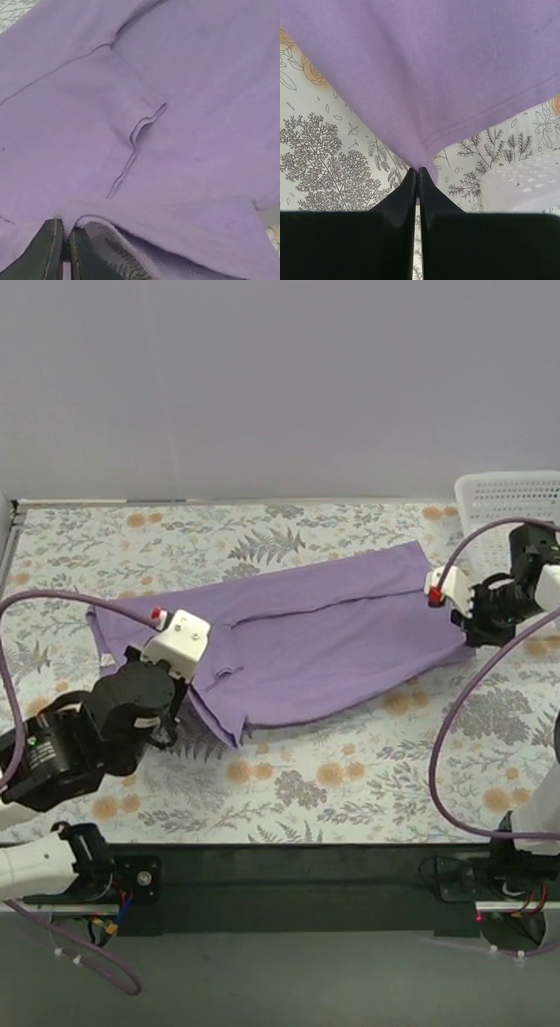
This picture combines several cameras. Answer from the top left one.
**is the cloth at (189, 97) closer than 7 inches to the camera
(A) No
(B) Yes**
A

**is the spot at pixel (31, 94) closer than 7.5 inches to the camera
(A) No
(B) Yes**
A

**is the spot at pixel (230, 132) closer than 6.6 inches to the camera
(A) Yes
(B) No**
B

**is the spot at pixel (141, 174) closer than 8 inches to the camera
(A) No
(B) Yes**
A

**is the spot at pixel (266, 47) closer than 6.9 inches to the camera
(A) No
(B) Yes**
A

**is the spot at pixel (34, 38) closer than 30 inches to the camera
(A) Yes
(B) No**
A

